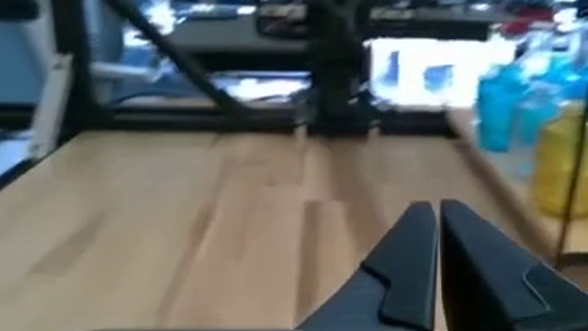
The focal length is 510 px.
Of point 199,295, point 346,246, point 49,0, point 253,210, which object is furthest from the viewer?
point 49,0

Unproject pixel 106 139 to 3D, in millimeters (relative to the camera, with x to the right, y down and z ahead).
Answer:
(-248, -37, 745)

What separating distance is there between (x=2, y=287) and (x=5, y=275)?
1.8 centimetres

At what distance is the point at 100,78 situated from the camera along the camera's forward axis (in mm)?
789

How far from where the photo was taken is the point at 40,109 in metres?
0.71

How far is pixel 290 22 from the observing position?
575 millimetres

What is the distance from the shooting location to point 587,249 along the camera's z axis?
0.37 meters

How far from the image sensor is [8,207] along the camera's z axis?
1.839ft

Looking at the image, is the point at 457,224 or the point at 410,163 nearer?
the point at 457,224

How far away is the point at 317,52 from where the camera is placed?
0.72 m

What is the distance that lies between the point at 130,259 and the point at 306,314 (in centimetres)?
16.7

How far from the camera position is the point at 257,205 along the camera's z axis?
55.4 cm

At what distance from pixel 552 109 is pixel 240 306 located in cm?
32.7

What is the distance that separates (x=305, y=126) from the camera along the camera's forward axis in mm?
761

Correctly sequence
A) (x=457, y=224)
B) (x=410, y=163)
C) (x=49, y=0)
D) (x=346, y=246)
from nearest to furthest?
(x=457, y=224), (x=346, y=246), (x=410, y=163), (x=49, y=0)

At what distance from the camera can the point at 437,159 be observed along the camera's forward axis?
667 millimetres

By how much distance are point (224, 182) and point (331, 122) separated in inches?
8.57

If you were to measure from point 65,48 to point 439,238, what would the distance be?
2.496 ft

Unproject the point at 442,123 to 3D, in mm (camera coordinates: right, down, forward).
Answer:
(229, -64, 761)

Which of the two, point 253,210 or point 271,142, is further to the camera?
point 271,142

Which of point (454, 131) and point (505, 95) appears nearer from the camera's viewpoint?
point (505, 95)

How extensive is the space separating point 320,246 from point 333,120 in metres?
0.32

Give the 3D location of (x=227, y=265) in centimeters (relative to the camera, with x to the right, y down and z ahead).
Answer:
(-5.3, 8.3, 45.2)
